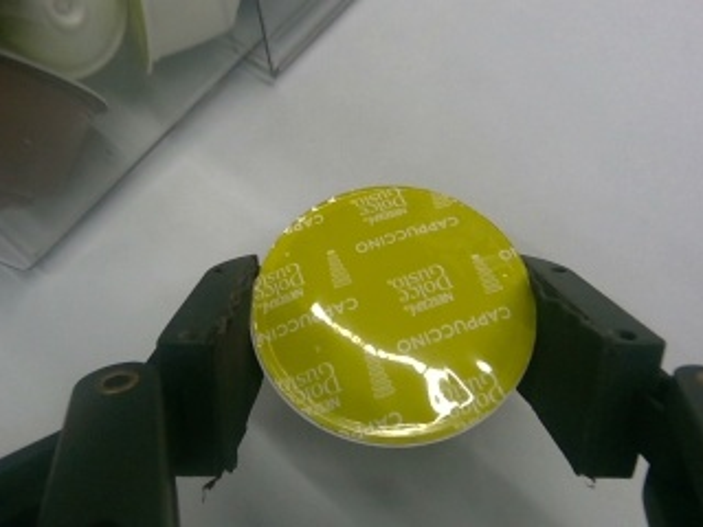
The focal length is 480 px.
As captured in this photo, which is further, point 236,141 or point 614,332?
point 236,141

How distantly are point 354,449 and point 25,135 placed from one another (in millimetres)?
106

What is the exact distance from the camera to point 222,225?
0.136 m

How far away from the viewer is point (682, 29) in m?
0.161

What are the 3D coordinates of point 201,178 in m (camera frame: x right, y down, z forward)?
(-0.045, -0.025, 0.141)

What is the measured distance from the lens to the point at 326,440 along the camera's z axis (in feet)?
0.382

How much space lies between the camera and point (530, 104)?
15.1cm

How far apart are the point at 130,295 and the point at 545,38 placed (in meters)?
0.154

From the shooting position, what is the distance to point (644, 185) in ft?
0.464

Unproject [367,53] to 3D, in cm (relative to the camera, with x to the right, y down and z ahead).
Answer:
(0.5, -6.9, 15.7)

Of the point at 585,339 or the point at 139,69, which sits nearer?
the point at 585,339

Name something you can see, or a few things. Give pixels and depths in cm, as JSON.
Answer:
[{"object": "yellow capsule", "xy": [394, 315], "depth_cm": 8.3}]

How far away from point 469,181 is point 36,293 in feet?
0.415

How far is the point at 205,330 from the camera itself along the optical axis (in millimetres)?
69

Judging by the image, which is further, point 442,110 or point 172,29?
point 442,110

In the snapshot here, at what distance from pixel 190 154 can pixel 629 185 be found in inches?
5.16

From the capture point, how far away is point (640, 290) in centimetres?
13.0

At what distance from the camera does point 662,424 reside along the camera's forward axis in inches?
2.58
